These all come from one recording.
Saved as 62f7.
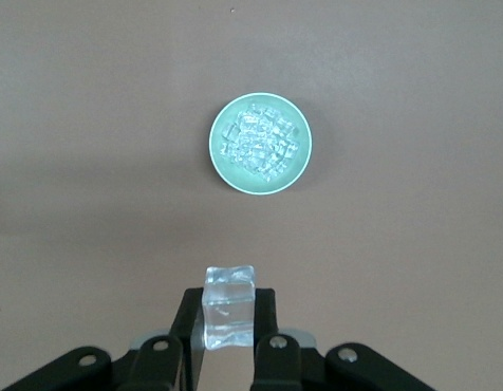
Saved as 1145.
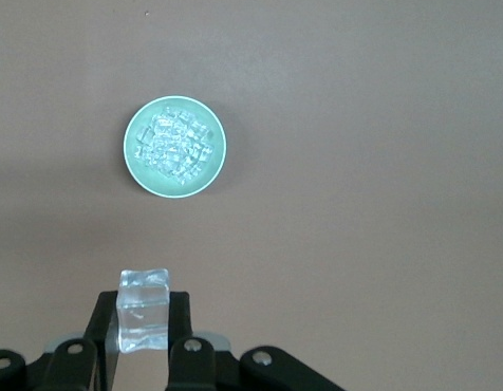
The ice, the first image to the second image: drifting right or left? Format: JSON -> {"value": "left"}
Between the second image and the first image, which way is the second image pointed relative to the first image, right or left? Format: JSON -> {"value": "right"}
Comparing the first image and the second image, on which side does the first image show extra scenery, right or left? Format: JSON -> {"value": "left"}
